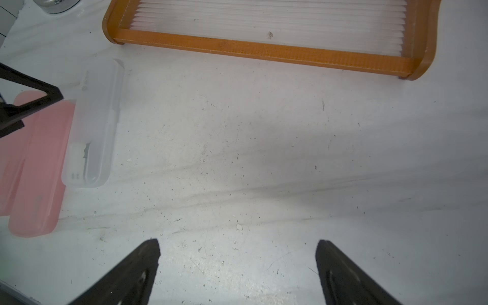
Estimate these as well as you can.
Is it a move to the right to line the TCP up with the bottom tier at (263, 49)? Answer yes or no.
yes
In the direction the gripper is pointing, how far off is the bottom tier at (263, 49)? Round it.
approximately 24 centimeters
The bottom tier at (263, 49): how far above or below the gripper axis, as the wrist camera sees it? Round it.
up by 10 centimeters
